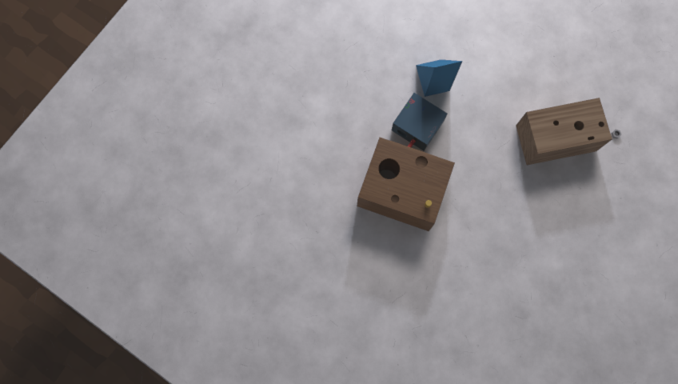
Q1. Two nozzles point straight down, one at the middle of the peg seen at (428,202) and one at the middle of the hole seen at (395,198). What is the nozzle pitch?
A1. 4.9 centimetres.

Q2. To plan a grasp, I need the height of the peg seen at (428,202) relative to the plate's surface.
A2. 1.4 centimetres.

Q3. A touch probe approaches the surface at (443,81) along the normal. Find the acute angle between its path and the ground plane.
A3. 0°.

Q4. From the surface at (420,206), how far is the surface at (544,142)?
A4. 21.8 centimetres.

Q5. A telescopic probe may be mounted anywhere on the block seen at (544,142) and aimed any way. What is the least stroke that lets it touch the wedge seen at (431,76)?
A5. 12.1 centimetres.

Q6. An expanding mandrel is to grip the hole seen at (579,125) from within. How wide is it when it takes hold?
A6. 1.6 centimetres.

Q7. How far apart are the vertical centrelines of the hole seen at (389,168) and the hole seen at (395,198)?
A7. 4.7 centimetres.

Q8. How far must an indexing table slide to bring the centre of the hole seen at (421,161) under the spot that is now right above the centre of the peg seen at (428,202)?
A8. 6.7 centimetres.

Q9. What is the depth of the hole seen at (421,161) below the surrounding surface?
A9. 0.7 centimetres.

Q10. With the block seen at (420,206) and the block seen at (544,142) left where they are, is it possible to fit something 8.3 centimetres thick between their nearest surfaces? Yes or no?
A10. Yes.

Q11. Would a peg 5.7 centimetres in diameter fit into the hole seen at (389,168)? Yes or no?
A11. No.

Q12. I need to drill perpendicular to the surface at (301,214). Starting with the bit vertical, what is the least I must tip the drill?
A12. 0°.

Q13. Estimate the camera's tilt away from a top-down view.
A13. 13°.

